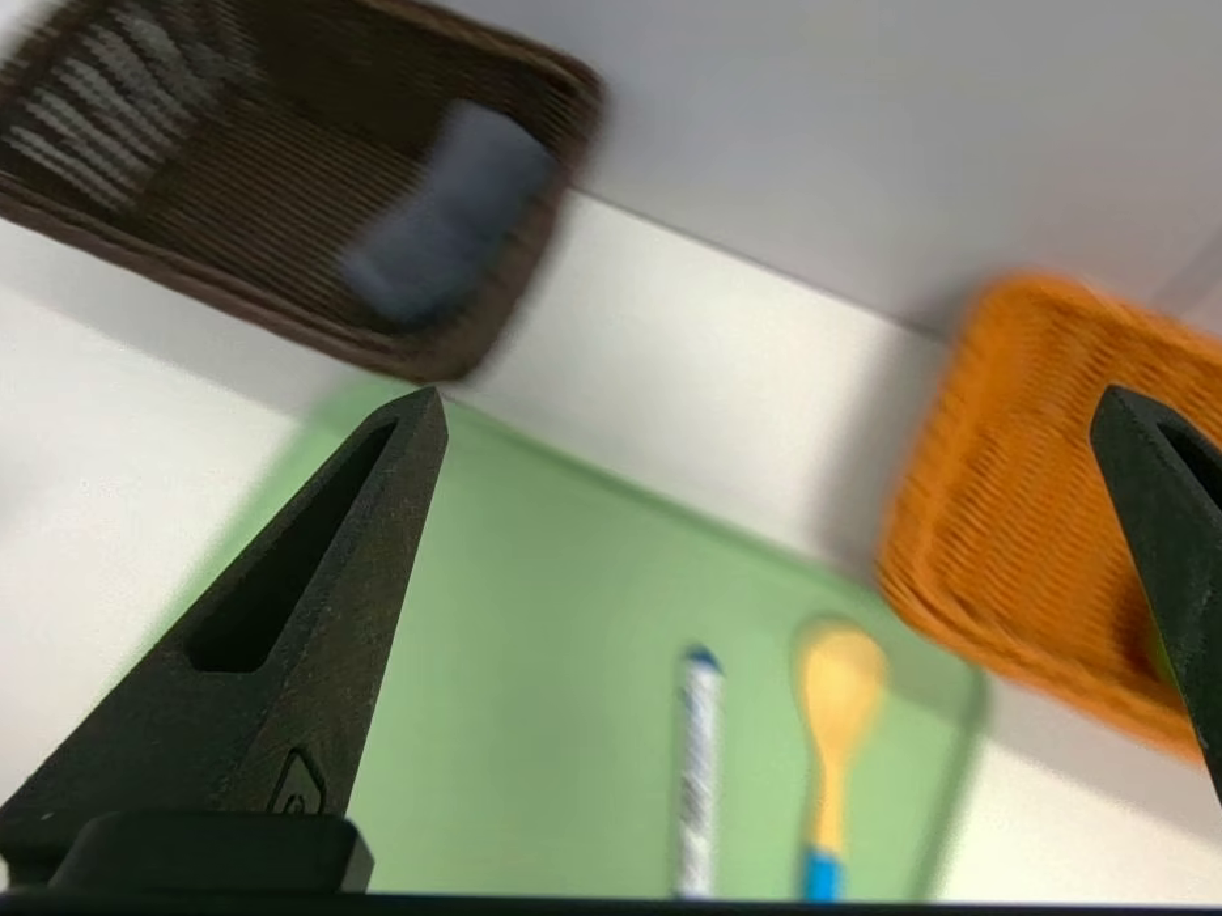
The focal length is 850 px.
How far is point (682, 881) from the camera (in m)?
0.380
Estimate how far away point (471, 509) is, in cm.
44.7
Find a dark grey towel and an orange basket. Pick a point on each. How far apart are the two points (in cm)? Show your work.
Dark grey towel: pixel (420, 257), depth ≈ 43.9 cm
Orange basket: pixel (1008, 573), depth ≈ 44.5 cm
Offset across the image ≈ 34.8 cm
Depth offset = 44.5 − 43.9 = 0.6 cm
Total distance = √(offset across the image² + depth offset²) = √(34.8² + 0.6²) = 34.8 cm
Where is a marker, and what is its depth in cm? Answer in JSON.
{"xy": [700, 691], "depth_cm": 40.4}
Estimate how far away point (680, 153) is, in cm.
46.7
